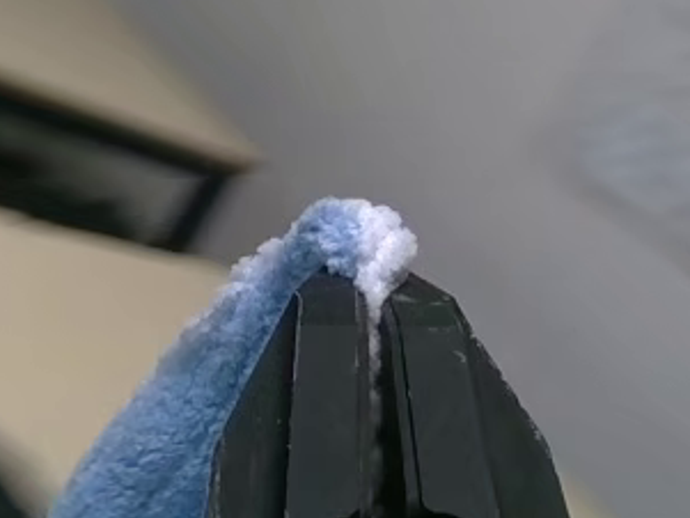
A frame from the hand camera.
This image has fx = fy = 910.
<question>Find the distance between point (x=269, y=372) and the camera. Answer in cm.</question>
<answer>~10.4 cm.</answer>
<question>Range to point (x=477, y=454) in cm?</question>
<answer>~9.0 cm.</answer>
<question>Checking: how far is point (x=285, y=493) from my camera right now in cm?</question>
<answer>~8.7 cm.</answer>
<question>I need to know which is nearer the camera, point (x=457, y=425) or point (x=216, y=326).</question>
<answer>Point (x=457, y=425).</answer>
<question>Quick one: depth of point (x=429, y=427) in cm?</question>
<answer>~9.3 cm.</answer>
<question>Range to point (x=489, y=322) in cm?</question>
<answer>~107.0 cm.</answer>
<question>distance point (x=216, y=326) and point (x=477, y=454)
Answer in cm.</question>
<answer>~5.7 cm.</answer>
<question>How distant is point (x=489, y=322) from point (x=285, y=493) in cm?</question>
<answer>~99.9 cm.</answer>
